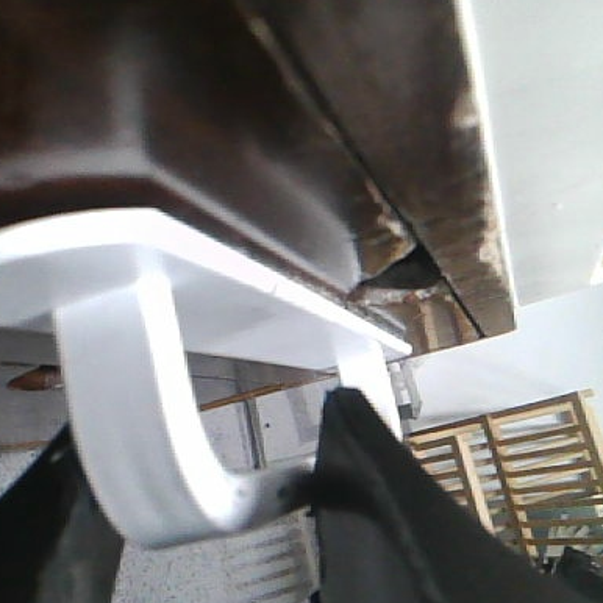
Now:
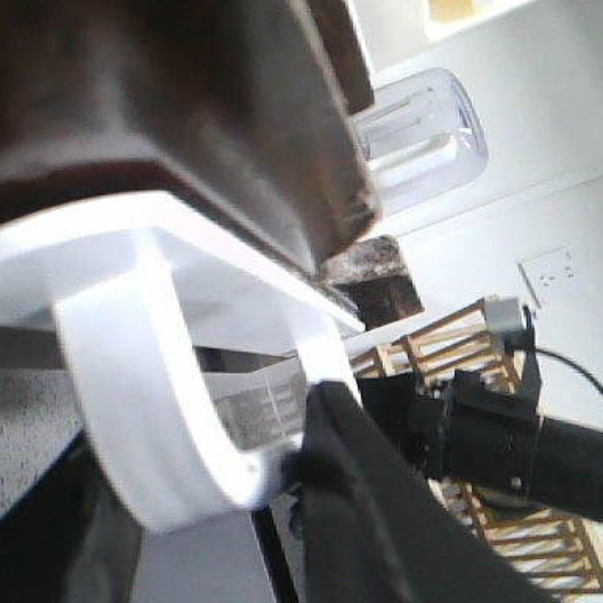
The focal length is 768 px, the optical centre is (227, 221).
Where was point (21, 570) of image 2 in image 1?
on the gripper
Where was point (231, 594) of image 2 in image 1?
out of view
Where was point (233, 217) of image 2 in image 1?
moved
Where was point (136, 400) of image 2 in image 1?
moved
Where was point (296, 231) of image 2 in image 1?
moved
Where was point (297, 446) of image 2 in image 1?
on the gripper
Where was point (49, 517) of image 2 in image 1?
on the gripper
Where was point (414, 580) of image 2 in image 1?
on the gripper
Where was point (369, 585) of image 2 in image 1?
on the gripper
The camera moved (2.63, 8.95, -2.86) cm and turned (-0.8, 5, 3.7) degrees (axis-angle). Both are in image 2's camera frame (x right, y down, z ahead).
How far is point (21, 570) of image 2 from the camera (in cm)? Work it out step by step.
Match in image 1: it moves with the camera, so can't triangulate
Depth ≈ 6.8 cm
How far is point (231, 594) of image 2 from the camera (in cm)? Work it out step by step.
Match in image 1: out of view, so can't triangulate
Depth ≈ 52.5 cm
